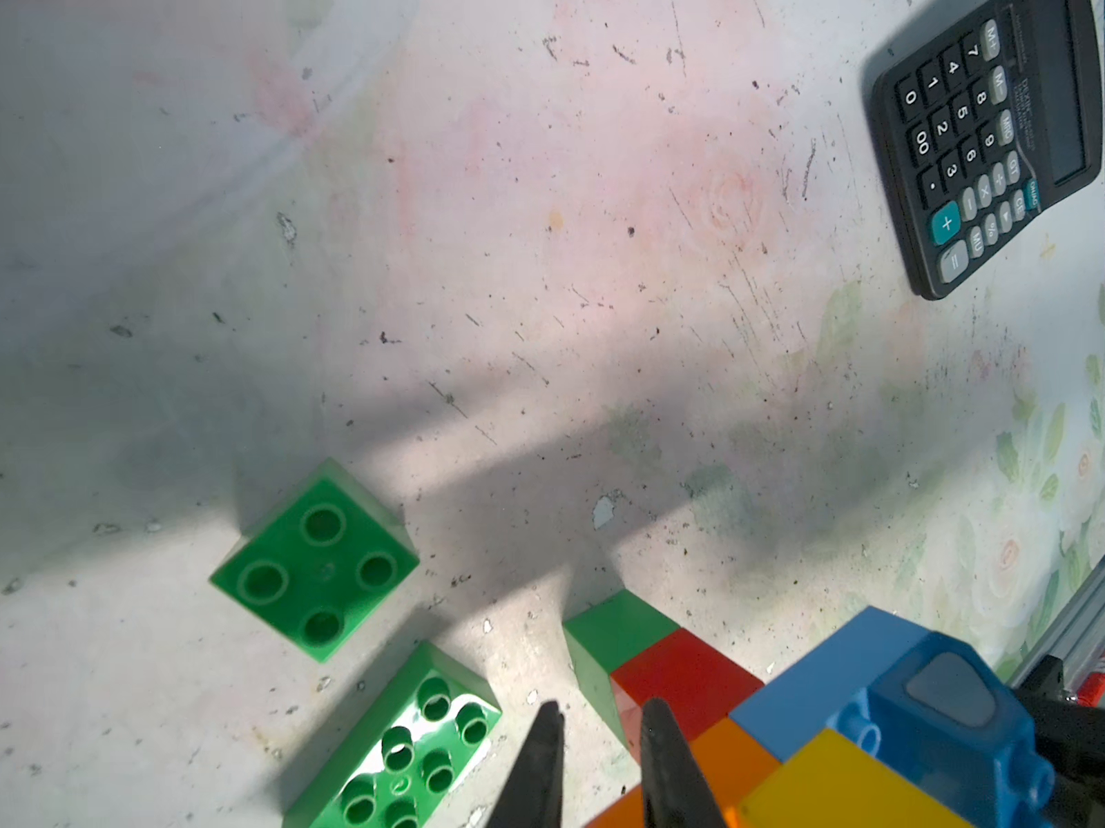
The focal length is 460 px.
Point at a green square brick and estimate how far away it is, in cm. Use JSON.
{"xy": [325, 556], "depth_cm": 11.1}
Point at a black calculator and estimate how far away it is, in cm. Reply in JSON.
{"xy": [988, 105], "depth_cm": 25.6}
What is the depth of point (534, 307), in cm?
16.9
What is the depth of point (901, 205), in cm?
25.3
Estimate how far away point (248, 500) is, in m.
0.134
